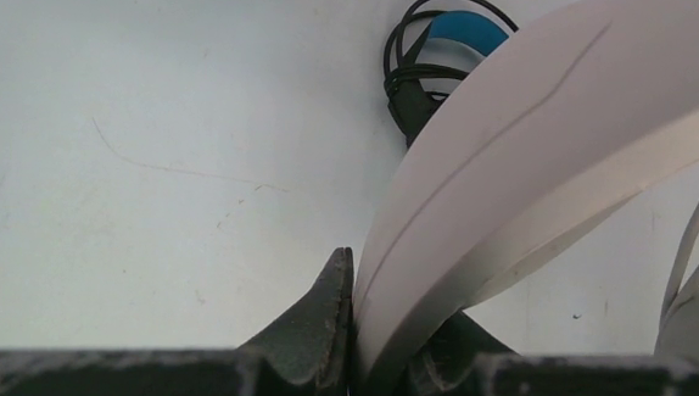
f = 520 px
Query: How far off is the spot at pixel 431,332 from whoever took this picture?
Result: 0.080 m
Query: Am I right that the spot at pixel 305,310 is closer to the camera than the spot at pixel 426,245, or not?
Result: nope
Query: Looking at this photo, would you say the spot at pixel 105,322 is nearer to the camera than the spot at pixel 462,329?
Result: nope
Query: Checking: how far is the spot at pixel 6,57 from my camera right now?
Result: 0.414 m
Query: Is the spot at pixel 613,349 less than 0.99 m from the camera?
Result: yep
Query: Estimate the true distance between the spot at pixel 462,329 and the spot at pixel 431,332.
Result: 0.011 m
